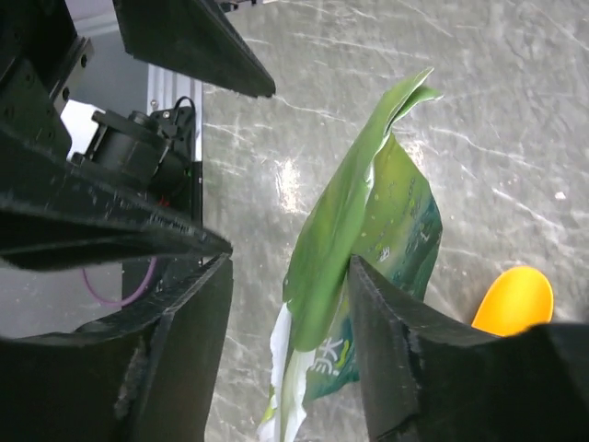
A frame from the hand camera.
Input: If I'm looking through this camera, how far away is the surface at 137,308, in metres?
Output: 0.091 m
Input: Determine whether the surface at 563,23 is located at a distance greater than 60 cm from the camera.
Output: No
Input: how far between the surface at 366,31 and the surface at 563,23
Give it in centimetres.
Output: 23.3 cm
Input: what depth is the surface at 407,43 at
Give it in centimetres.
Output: 46.8 cm
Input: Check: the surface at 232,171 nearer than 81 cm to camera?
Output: Yes
